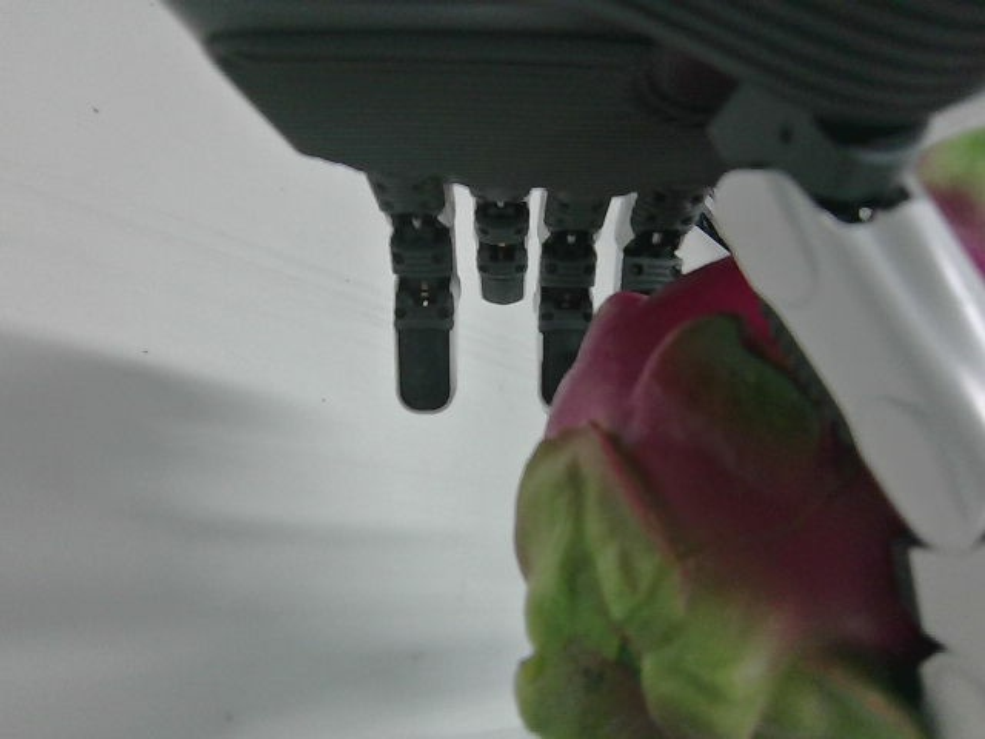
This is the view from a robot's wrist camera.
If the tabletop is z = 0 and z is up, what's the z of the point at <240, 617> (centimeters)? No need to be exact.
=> 0 centimetres
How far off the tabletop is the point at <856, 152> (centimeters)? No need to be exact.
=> 29 centimetres
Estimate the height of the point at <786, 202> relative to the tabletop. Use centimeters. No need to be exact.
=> 28 centimetres
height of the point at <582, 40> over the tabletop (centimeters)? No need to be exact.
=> 27 centimetres
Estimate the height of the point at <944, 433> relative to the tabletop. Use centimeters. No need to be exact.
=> 29 centimetres
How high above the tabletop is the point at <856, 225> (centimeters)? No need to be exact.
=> 29 centimetres
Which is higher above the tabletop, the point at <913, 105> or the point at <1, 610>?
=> The point at <913, 105>
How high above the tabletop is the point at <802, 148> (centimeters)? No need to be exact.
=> 29 centimetres
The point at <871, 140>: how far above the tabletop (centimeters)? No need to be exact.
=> 29 centimetres
